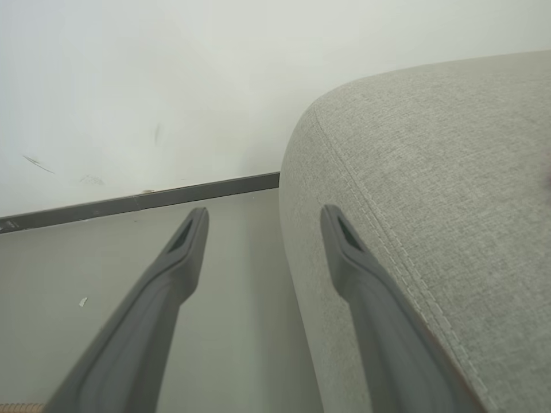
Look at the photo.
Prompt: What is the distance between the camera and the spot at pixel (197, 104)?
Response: 517 mm

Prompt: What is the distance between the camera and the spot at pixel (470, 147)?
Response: 173 mm

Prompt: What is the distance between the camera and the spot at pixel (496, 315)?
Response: 121 mm

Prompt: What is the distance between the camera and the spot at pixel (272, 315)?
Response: 479 mm

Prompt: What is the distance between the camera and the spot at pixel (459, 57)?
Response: 544 mm

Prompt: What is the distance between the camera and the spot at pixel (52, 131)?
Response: 496 mm

